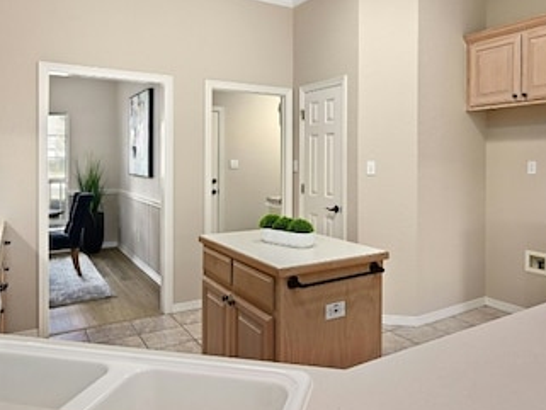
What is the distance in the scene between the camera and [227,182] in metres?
5.86

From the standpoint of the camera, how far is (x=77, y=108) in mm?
6816

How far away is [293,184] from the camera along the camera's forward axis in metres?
4.62

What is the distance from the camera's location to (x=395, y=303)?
12.5ft

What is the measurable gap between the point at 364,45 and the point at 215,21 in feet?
4.51

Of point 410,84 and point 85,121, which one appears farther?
point 85,121

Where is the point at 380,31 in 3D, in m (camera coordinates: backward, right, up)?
(-3.69, 0.88, 1.43)

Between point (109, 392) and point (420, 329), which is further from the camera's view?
point (420, 329)

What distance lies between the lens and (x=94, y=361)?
3.46 ft

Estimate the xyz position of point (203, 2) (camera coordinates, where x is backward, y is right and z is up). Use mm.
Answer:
(-4054, -610, 1801)

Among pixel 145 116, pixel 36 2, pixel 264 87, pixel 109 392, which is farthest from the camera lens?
pixel 145 116

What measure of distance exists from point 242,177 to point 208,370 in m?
5.06

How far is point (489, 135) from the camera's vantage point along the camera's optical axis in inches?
158

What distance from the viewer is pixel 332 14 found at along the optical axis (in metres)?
4.00

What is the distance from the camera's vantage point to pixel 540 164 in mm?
3629

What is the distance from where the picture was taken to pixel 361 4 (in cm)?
369

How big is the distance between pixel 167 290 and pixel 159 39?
2103 mm

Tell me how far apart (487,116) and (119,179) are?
5078 mm

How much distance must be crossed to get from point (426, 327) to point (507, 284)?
2.81 feet

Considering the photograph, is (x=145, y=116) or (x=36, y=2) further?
(x=145, y=116)

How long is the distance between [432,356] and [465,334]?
176 millimetres

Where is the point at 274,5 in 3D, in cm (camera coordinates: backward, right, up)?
(-442, 2, 195)

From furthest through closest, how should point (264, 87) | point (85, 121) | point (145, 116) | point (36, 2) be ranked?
point (85, 121), point (145, 116), point (264, 87), point (36, 2)
